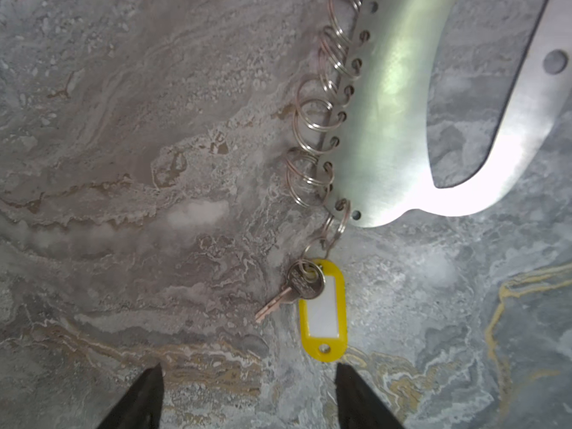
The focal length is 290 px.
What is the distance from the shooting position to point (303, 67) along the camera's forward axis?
12.9 centimetres

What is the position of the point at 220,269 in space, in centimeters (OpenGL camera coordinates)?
(-3.5, -2.7, -14.6)

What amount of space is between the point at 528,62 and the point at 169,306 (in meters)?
0.189

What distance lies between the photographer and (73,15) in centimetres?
13.1

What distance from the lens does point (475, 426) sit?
14.9 cm

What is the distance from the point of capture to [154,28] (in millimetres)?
130

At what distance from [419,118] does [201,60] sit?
9.9cm

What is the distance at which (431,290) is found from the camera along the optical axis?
14.0 cm

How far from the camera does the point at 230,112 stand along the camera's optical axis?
0.439 ft

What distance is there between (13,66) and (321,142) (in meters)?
0.167

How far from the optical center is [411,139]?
0.429 ft

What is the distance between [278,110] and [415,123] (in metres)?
0.058

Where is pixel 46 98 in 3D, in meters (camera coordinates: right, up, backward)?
(-0.128, 0.058, -0.138)

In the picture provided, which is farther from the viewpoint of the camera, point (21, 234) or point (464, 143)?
point (21, 234)

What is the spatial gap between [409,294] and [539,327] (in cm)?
5.3

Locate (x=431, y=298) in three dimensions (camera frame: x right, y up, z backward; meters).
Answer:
(0.065, -0.036, -0.141)

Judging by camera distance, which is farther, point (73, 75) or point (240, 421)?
point (240, 421)

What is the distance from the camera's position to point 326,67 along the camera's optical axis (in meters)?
0.129

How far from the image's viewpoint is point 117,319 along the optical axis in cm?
15.5

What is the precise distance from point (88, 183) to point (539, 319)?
8.77 inches
